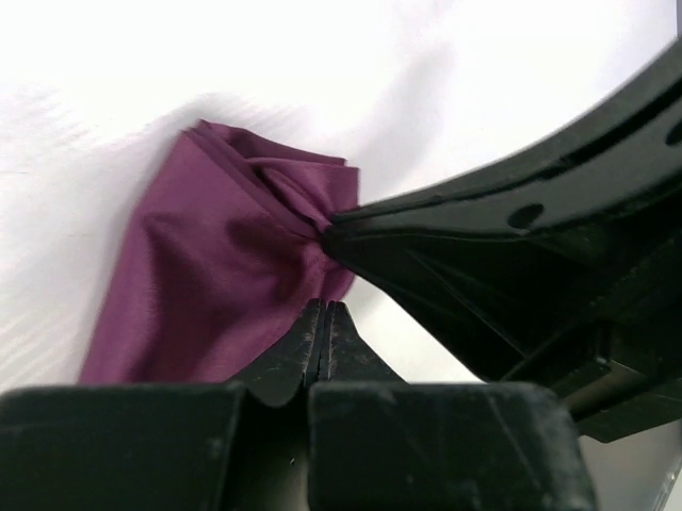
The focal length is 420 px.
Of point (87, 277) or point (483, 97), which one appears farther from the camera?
point (483, 97)

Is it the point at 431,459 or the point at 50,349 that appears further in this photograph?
the point at 50,349

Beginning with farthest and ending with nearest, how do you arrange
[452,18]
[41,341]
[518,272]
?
[452,18], [41,341], [518,272]

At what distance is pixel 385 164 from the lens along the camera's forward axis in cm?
21.6

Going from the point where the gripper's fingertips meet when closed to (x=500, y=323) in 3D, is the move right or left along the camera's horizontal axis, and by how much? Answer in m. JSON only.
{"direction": "right", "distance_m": 0.052}

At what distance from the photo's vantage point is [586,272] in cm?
9.8

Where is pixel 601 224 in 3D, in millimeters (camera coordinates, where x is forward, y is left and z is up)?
(84, -52, 8)

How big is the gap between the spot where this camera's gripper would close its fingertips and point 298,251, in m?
0.025

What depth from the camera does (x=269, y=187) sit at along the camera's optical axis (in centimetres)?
15.0

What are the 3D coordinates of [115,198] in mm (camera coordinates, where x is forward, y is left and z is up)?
(145, 80, 22)

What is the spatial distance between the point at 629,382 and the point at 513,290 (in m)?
0.035

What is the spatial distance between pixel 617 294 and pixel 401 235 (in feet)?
0.190

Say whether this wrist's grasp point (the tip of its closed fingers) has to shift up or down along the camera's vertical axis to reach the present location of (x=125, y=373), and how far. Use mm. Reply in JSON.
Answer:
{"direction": "down", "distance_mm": 22}

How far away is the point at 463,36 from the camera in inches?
9.29

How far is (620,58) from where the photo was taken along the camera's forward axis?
361mm

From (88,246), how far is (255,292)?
0.059 metres

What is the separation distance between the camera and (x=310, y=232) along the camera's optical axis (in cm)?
15.6

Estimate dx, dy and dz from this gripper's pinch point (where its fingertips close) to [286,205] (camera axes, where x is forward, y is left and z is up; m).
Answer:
(0.003, 0.015, 0.036)

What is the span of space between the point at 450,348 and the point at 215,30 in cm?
14.5

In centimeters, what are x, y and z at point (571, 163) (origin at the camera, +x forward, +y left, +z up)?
(10.0, -5.5, 2.4)

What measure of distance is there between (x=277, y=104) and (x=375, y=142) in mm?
56

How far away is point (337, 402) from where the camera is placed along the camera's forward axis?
32 mm

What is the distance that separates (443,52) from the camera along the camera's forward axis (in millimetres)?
229

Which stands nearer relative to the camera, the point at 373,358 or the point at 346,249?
the point at 373,358

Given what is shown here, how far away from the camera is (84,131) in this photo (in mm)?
136

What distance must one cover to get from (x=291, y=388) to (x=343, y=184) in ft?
0.325

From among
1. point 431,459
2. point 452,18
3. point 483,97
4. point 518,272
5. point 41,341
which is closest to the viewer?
point 431,459
